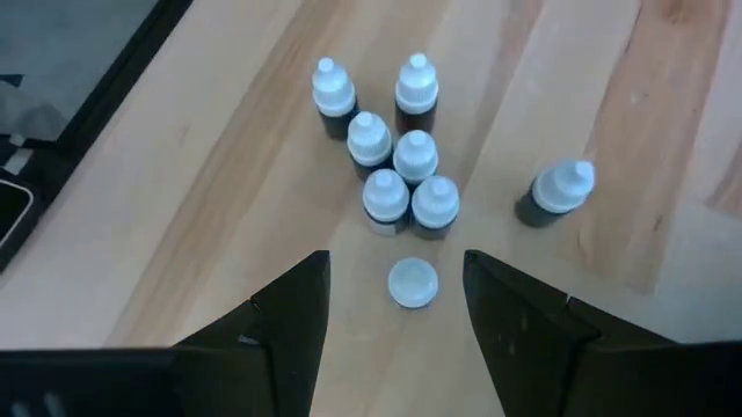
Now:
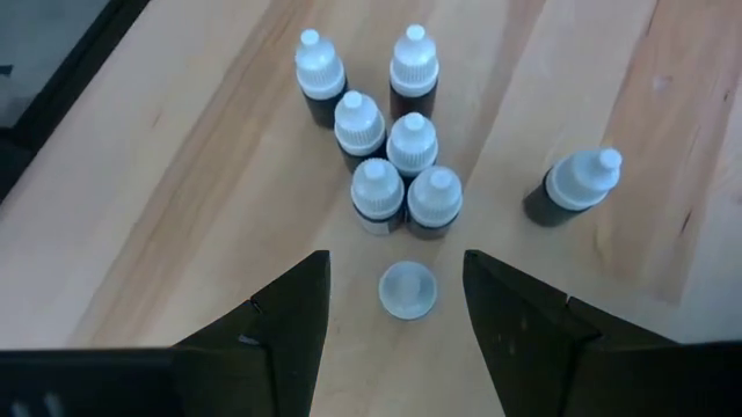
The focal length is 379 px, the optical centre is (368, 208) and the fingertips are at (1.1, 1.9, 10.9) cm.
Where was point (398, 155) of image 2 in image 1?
[403, 166]
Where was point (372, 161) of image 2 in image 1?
[381, 171]
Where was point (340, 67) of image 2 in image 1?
[351, 89]
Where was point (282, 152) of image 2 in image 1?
[299, 161]
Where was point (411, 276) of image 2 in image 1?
[416, 271]
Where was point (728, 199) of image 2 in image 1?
[696, 202]
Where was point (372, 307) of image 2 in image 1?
[380, 299]
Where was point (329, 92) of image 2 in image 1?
[342, 110]
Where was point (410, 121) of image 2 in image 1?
[414, 137]
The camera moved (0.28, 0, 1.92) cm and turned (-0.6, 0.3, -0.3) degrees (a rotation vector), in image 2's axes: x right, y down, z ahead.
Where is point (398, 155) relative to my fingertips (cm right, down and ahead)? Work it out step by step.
In image 1: (403, 166)
Lens distortion: small
Without the rotation = (403, 166) rotated by (0.6, -0.3, 0.3) degrees = (401, 162)
Disparity in y = 162 − 155 = 7 px, too small to triangulate
Depth ≈ 12.4 cm
Right of the camera = (x − centre x) × depth / focal length = (398 − 368) × 12.4 / 379 = 1.0 cm
Down from the camera = (y − centre y) × depth / focal length = (155 − 208) × 12.4 / 379 = -1.7 cm
Offset = (right, down, depth) − fingertips = (1.0, -1.7, 12.4) − (1.1, 1.9, 10.9) = (-0.1, -3.6, 1.5) cm
Between the fingers? no
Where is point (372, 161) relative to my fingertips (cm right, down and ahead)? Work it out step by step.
In image 1: (381, 171)
Lens distortion: small
Without the rotation = (381, 171) rotated by (0.6, -0.3, 0.3) degrees = (379, 167)
Disparity in x = 379 − 372 = 7 px, too small to triangulate
Depth ≈ 11.5 cm
Right of the camera = (x − centre x) × depth / focal length = (372 − 368) × 11.5 / 379 = 0.1 cm
Down from the camera = (y − centre y) × depth / focal length = (161 − 208) × 11.5 / 379 = -1.4 cm
Offset = (right, down, depth) − fingertips = (0.1, -1.4, 11.5) − (1.1, 1.9, 10.9) = (-1.0, -3.3, 0.6) cm
Between the fingers? no
